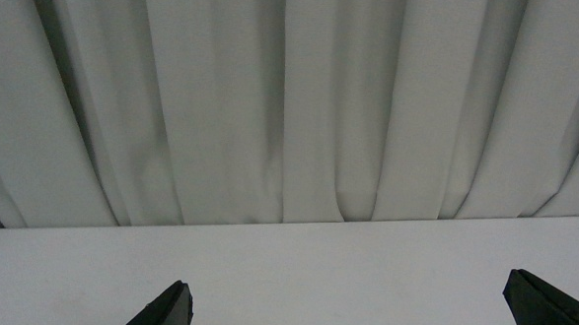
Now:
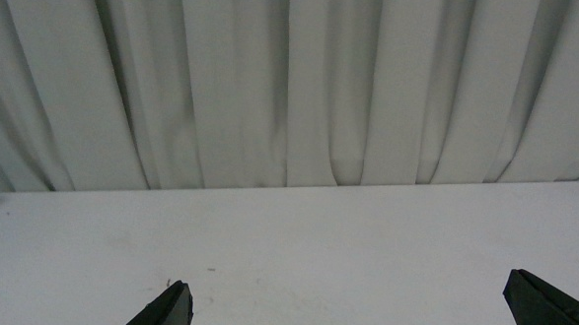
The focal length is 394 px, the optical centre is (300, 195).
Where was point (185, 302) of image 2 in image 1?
on the gripper
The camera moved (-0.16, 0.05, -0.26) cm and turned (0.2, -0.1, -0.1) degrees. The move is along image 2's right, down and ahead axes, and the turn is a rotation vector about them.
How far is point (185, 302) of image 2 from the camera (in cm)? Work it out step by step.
Match in image 1: it moves with the camera, so can't triangulate
Depth ≈ 9.9 cm
